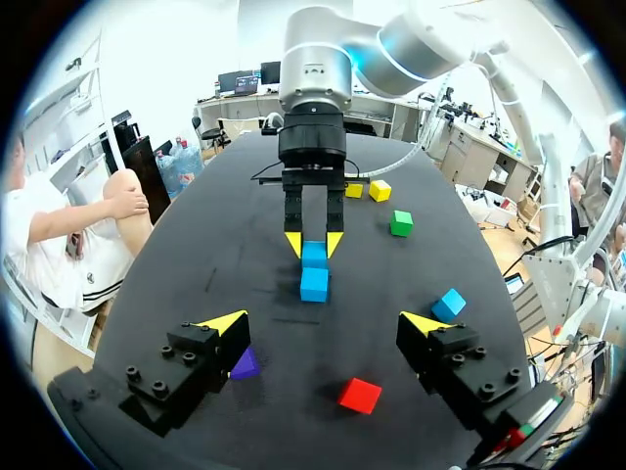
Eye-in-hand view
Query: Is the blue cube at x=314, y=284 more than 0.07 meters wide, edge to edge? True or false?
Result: False
